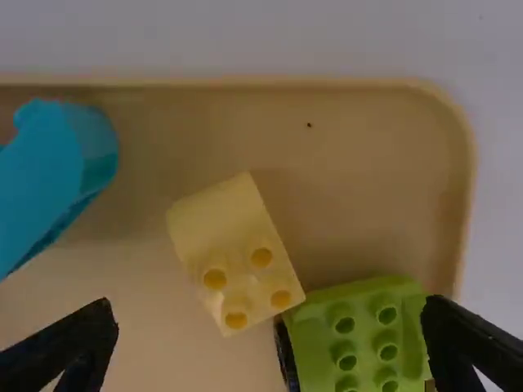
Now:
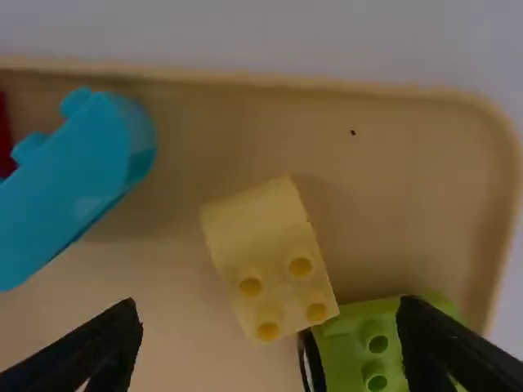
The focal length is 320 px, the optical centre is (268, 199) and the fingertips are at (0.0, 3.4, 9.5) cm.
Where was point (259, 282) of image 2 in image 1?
[223, 275]
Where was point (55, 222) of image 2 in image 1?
[21, 228]
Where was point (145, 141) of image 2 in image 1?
[102, 148]
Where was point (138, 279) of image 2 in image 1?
[113, 279]
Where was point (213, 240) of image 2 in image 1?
[177, 238]
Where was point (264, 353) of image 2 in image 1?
[239, 342]
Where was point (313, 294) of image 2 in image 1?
[277, 282]
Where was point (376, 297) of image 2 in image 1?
[345, 282]
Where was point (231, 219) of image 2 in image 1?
[194, 216]
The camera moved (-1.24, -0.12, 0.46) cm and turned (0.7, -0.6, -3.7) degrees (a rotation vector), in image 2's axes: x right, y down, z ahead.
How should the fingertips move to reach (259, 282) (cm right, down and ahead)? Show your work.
Same point in image 1: (223, 275)
Lens distortion: small
Corrected for the turn = (223, 275) rotated by (-0.7, 0.6, 3.7) degrees = (221, 276)
Parallax in x = 221 − 259 = -38 px
Pixels from centre = 221 − 268 = -47 px
Depth = (focal length × move right − pixels from centre × move ahead) ÷ parallax = (320 × (-1.24) − (-47) × 0.46) ÷ (-38) = (-396.8 − (-21.62)) ÷ (-38) = -375.18 ÷ (-38) = 9.9 cm
Right of the camera = (x − centre x) × depth ÷ focal length = (259 − 268) × 9.9 ÷ 320 = -0.3 cm
Down from the camera = (y − centre y) × depth ÷ focal length = (282 − 199) × 9.9 ÷ 320 = 2.6 cm
From the fingertips = (right, down, depth) − fingertips = (-0.3, 2.6, 9.9) − (0.0, 3.4, 9.5) = (-0.3, -0.8, 0.4) cm
Is that point where the fingertips would close? maybe
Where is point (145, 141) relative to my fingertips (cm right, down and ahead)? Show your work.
Same point in image 1: (102, 148)
Lens distortion: small
Corrected for the turn = (102, 148) rotated by (-0.7, 0.6, 3.7) degrees = (110, 142)
Parallax in x = 110 − 145 = -35 px
Pixels from centre = 110 − 268 = -158 px
Depth = (focal length × move right − pixels from centre × move ahead) ÷ parallax = (320 × (-1.24) − (-158) × 0.46) ÷ (-35) = (-396.8 − (-72.68)) ÷ (-35) = -324.12 ÷ (-35) = 9.3 cm
Right of the camera = (x − centre x) × depth ÷ focal length = (145 − 268) × 9.3 ÷ 320 = -3.6 cm
Down from the camera = (y − centre y) × depth ÷ focal length = (141 − 199) × 9.3 ÷ 320 = -1.7 cm
From the fingertips = (right, down, depth) − fingertips = (-3.6, -1.7, 9.3) − (0.0, 3.4, 9.5) = (-3.6, -5.1, -0.2) cm
Is that point where the fingertips would close? no
